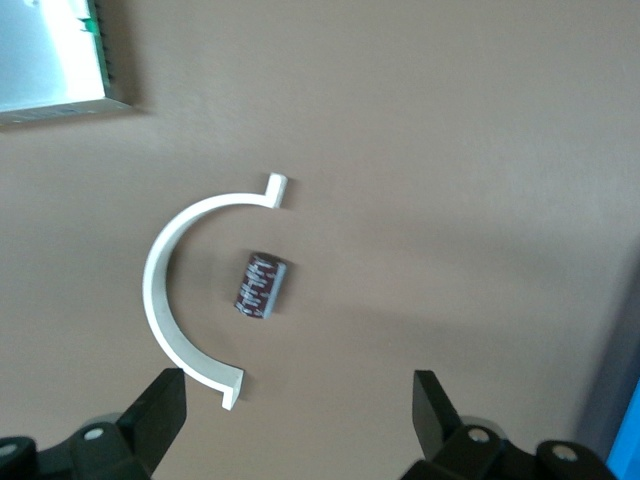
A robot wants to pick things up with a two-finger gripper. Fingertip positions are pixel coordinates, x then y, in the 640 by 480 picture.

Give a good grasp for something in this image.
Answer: [[235, 271], [292, 292]]

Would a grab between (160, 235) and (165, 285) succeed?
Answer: No

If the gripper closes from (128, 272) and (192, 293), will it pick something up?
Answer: Yes

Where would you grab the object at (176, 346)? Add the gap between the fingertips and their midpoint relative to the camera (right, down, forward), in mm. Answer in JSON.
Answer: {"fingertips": [[143, 264], [178, 272]], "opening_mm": 30, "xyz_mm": [-136, 20, 324]}

